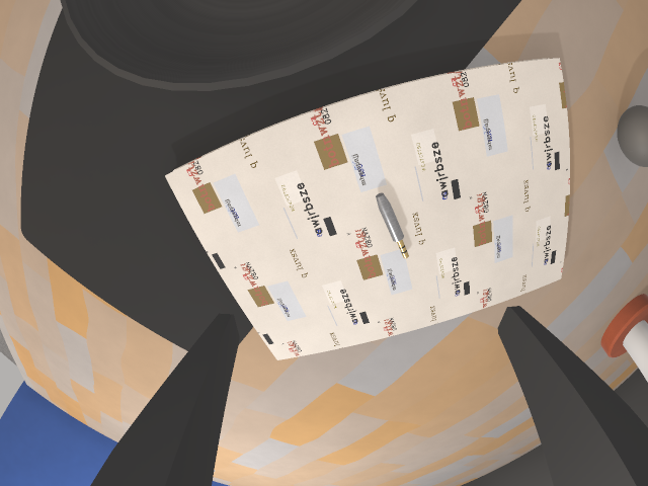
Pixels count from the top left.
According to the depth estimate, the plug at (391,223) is 154 mm from the camera.
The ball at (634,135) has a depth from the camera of 107 mm.
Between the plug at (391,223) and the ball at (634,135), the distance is 177 mm.
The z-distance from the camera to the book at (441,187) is 150 mm.
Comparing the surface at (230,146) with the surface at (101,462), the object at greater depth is the surface at (101,462).
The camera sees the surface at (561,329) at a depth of 226 mm.
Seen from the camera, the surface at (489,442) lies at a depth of 363 mm.
